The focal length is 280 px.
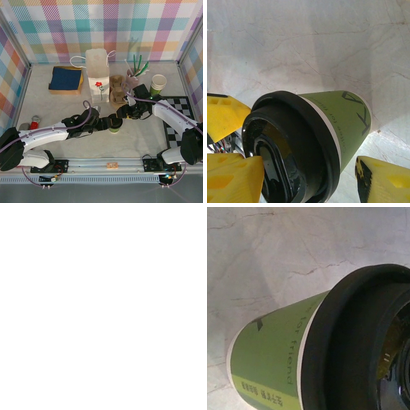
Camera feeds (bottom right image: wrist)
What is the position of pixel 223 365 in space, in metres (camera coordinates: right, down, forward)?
(-0.056, 0.037, 0.181)

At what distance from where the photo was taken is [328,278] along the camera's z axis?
0.249 meters

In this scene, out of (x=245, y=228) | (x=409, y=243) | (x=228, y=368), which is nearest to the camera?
(x=228, y=368)

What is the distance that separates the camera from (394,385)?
0.324ft

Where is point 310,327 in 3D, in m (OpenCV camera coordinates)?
(0.001, 0.007, 0.101)

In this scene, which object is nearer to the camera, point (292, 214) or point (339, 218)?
point (292, 214)

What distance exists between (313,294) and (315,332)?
0.141 meters

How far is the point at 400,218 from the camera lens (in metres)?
0.328

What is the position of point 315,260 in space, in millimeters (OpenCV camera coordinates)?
(6, -40, 242)

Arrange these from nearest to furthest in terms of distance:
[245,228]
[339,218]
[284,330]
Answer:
[284,330]
[245,228]
[339,218]

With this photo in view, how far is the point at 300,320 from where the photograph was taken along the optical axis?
11.4 centimetres

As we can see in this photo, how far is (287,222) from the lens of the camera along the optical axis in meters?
0.227

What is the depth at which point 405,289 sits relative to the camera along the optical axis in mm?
99

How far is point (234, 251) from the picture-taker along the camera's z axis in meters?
0.196

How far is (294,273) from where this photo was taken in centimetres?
22.6

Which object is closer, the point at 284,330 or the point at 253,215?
the point at 284,330

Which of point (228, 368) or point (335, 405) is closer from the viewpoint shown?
point (335, 405)

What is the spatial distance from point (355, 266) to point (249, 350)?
6.23 inches

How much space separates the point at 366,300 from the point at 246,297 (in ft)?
0.381

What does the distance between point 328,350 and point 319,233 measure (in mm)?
172

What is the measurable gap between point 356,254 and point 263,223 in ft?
0.329

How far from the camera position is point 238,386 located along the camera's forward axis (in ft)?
0.554

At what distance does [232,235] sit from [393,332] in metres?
0.138
